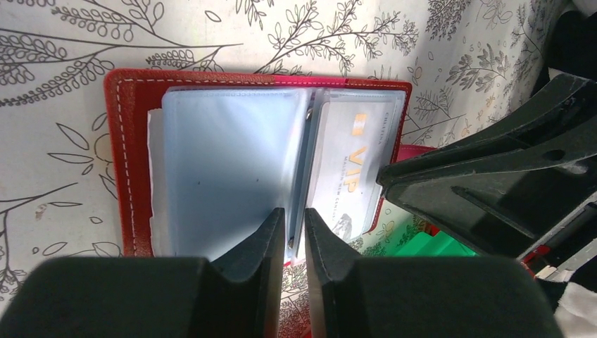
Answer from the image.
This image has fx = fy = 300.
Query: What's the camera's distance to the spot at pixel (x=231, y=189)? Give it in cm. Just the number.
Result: 12
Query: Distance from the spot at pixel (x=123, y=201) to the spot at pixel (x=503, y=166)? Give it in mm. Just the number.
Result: 168
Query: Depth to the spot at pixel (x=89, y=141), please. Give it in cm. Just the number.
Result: 9
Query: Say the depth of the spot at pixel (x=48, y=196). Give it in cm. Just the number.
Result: 9
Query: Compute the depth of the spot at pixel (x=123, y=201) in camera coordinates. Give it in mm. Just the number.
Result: 101
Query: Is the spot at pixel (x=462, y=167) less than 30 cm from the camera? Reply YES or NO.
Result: YES
